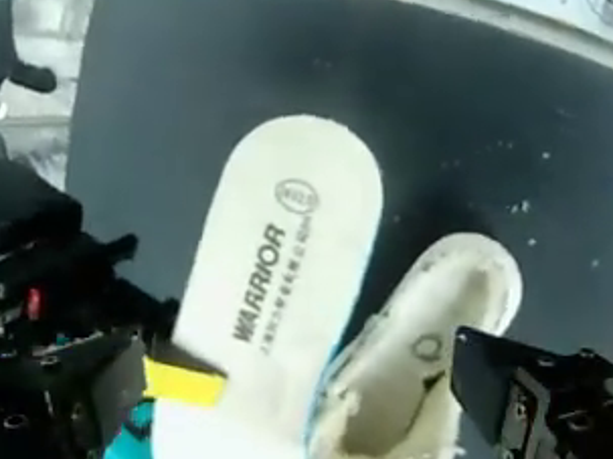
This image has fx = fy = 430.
Estimate the camera's range to pixel <314, 108>.
1: 32.9 centimeters
2: 17.9 centimeters
1: 32.9 centimeters
What's the depth of pixel <423, 261> in this frame?
1: 27.7 centimeters
2: 18.7 centimeters
3: 40.9 centimeters
1: 27.7 centimeters
How far apart, point to point, are pixel <456, 170> and pixel <423, 261>?
1: 6.7 centimeters
2: 12.4 centimeters
1: 6.7 centimeters
Depth of pixel <456, 170> from the viewer?
1: 14.4 centimeters
2: 28.1 centimeters
3: 7.4 centimeters
2: 28.1 centimeters
Estimate the distance between the camera and pixel <577, 180>.
1: 23.7 centimeters
2: 45.3 centimeters
1: 23.7 centimeters
Along the viewing direction, how far away is pixel <504, 96>?
1: 51.1 centimeters
2: 25.3 centimeters
2: 25.3 centimeters
Distance from camera: which is greater, pixel <458, 146> or pixel <579, 189>?
1: pixel <458, 146>
2: pixel <579, 189>
1: pixel <458, 146>
what's the real distance pixel <579, 189> to pixel <504, 96>
1: 8.0 centimeters
2: 3.8 centimeters
3: 2.6 centimeters
4: 5.5 centimeters
1: 8.0 centimeters
